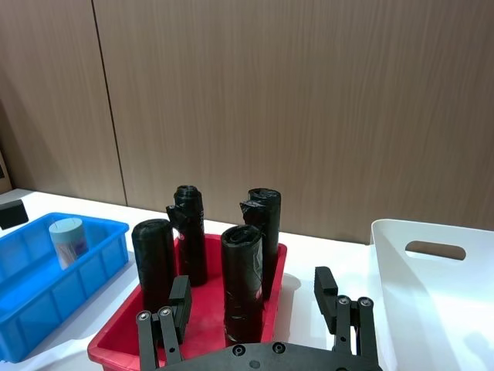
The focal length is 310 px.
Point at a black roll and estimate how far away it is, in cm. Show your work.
Pixel: (241, 241)
Endpoints: (223, 286), (260, 285)
Apparent size = √((260 - 223)² + (286 - 285)²) = 37 px
True size ≈ 4.1 cm
Distance = focal length · true size / apparent size = 310 · 4.1 / 37 = 34.4 cm
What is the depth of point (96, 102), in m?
0.680
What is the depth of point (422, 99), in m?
0.476
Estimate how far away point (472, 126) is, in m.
0.467
